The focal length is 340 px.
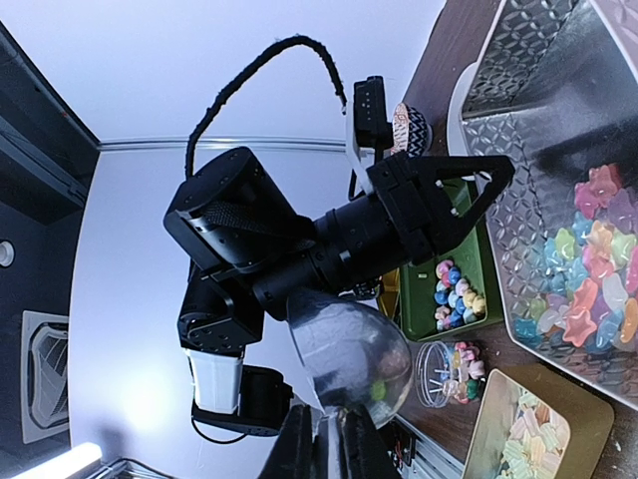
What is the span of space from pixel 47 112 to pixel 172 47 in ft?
9.126

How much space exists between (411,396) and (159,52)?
0.900 m

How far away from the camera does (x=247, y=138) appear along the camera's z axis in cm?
98.9

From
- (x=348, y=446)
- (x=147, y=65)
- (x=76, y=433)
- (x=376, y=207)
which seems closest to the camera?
(x=348, y=446)

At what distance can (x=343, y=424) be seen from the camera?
77mm

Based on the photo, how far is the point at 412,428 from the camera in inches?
21.87

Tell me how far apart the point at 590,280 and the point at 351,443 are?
0.183 m

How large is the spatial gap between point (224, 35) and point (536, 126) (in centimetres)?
62.5

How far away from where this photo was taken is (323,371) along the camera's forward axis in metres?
0.106

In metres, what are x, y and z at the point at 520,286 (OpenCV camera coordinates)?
(0.138, 0.035, 0.209)

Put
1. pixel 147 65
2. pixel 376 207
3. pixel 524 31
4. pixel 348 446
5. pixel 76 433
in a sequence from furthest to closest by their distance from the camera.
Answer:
pixel 76 433, pixel 147 65, pixel 376 207, pixel 524 31, pixel 348 446

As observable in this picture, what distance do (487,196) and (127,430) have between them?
1039 millimetres

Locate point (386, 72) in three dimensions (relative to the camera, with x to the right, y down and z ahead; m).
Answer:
(0.141, -0.372, 0.696)

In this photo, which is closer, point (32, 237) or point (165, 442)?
point (165, 442)

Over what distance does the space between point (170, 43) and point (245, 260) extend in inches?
25.68

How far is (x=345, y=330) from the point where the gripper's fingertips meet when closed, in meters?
0.033

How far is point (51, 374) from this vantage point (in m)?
1.787

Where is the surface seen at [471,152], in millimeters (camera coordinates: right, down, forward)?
(111, -64, 233)

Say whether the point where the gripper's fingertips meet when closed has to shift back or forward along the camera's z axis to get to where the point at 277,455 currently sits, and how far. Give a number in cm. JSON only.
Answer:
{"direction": "back", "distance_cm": 2.9}

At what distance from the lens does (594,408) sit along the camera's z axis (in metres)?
0.163

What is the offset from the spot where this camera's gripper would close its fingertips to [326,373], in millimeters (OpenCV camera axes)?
(-1, -10, 14)

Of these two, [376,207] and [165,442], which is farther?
[165,442]

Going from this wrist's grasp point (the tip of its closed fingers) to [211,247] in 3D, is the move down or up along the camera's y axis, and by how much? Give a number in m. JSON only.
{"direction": "up", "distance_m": 0.048}

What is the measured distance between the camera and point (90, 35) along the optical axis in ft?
1.725

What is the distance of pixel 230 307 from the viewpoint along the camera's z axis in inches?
9.05

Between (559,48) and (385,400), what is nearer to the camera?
(385,400)

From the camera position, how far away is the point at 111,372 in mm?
785
